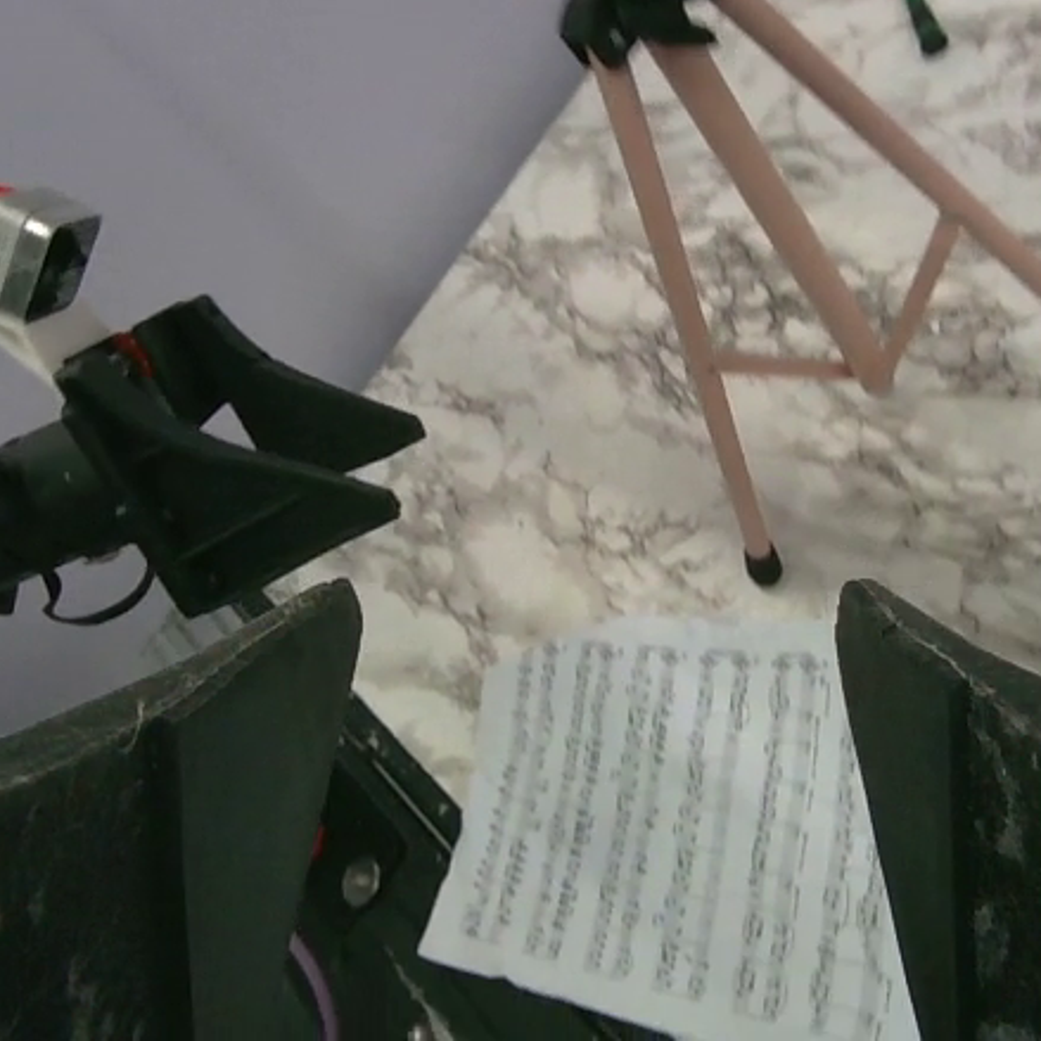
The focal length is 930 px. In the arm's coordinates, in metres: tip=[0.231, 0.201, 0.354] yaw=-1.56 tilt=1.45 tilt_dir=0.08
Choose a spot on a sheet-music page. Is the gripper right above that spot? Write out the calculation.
Sheet-music page: pixel (665, 869)
Where the gripper would land: (1028, 887)
Offset right in the picture ≈ -0.180 m
Offset up in the picture ≈ 0.025 m
Picture right, in the arm's axes = (cos(yaw), sin(yaw)) = (cos(-1.56), sin(-1.56)) = (0.011, -1.000)
Picture up, in the arm's axes = (-sin(yaw), cos(yaw)) = (1.000, 0.011)
Move = offset right × picture right + offset up × picture up = -0.180 × (0.011, -1.000) + 0.025 × (1.000, 0.011) = (0.023, 0.180) m
Target = tip + move = (0.231, 0.201) + (0.023, 0.180) = (0.254, 0.381) m
Distance to move = √(0.023² + 0.180²) = 0.181 m
Lined up (within 0.02 m)? 0.181 ≥ 0.02, so no
